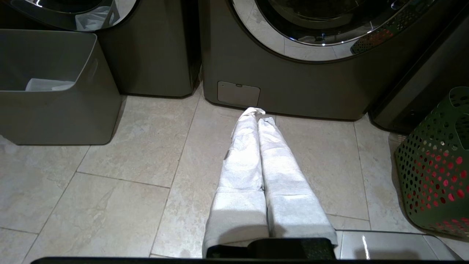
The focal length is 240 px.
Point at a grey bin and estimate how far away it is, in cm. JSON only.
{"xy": [67, 116], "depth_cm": 70.9}
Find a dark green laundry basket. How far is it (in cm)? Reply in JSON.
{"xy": [432, 154], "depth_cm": 69.4}
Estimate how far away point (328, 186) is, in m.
0.832
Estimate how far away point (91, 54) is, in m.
0.688
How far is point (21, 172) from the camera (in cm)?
78.7
